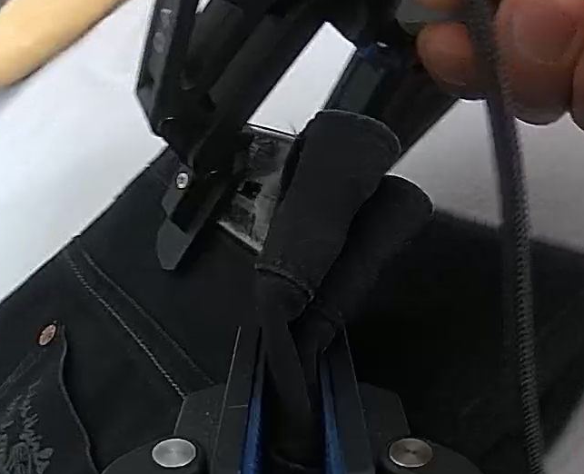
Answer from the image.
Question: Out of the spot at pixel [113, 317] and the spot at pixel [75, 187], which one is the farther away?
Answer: The spot at pixel [75, 187].

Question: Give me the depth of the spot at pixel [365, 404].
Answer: 9.5 centimetres.

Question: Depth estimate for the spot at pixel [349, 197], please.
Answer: 10.6 centimetres.

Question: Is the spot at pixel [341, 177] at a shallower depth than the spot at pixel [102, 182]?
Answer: Yes.

